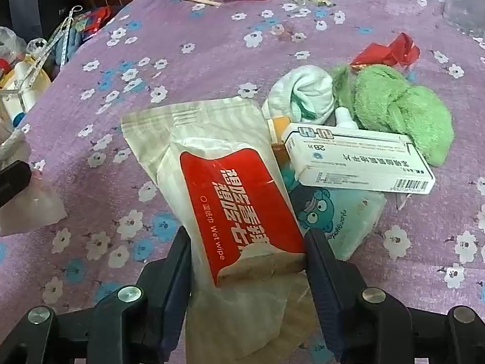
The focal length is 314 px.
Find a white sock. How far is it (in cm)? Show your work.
Pixel: (303, 97)
Edge pixels: (269, 90), (334, 96)
Size in the image = sqrt((334 - 269)**2 + (96 - 90)**2) = 65 px
Physical size ~ 5.8 cm
Distance = focal length * physical size / size in the image = 314 * 5.8 / 65 = 28.0 cm
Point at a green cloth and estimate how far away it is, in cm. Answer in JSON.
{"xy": [402, 107], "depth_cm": 23.1}
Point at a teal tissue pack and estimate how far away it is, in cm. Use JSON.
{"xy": [335, 209], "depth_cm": 20.2}
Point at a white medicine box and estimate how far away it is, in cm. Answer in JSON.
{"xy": [359, 161], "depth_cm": 19.8}
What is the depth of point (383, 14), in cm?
41.4
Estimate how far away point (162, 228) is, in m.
0.246
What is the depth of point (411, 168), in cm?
20.6
